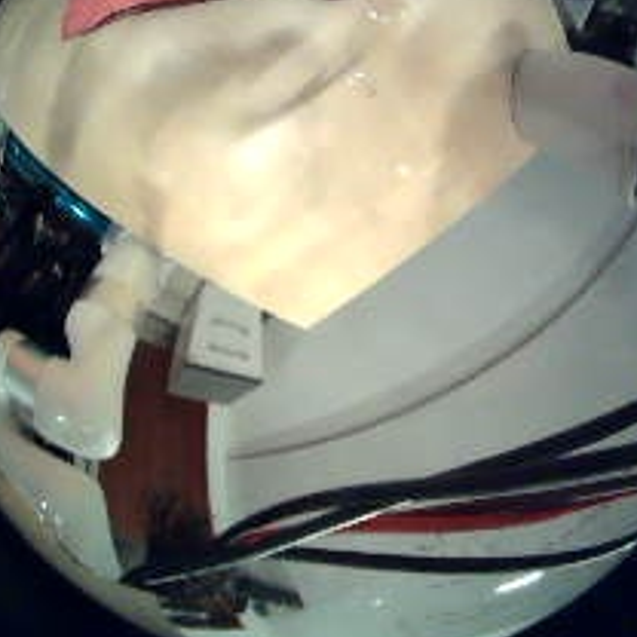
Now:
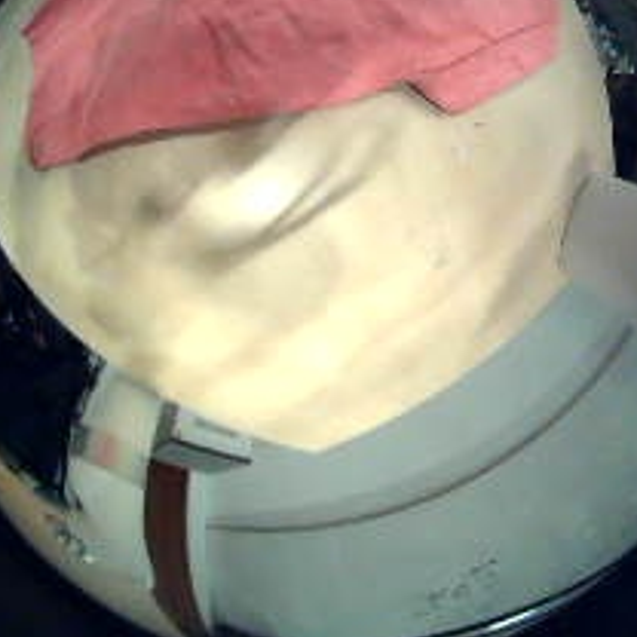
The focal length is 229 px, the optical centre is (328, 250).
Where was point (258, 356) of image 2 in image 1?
[237, 185]
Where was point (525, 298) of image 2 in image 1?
[482, 155]
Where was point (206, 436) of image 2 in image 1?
[220, 359]
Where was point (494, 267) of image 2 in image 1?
[432, 108]
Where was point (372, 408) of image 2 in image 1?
[348, 263]
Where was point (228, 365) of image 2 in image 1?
[214, 199]
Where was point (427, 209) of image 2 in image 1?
[350, 50]
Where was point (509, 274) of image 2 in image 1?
[453, 119]
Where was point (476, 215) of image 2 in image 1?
[397, 57]
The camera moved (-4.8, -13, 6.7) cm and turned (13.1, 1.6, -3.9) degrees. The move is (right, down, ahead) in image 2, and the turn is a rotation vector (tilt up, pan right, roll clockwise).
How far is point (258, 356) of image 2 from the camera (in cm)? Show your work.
Same point in image 1: (237, 185)
Lens distortion: too large to triangulate
Depth by eye ~ 20.8 cm
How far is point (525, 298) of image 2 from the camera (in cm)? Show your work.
Same point in image 1: (482, 155)
Lens distortion: too large to triangulate
Depth by eye ~ 26.4 cm
